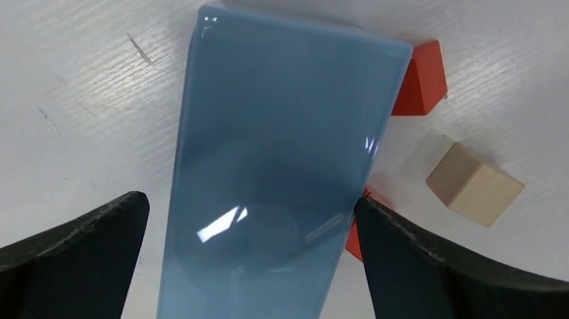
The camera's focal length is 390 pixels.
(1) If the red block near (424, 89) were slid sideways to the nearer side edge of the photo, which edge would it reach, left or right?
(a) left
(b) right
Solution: (b)
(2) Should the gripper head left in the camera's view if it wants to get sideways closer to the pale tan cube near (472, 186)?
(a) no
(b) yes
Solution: (a)
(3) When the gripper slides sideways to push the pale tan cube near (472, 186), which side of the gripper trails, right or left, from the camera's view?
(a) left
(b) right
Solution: (a)
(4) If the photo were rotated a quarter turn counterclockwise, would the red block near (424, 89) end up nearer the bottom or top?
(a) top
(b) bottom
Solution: (a)
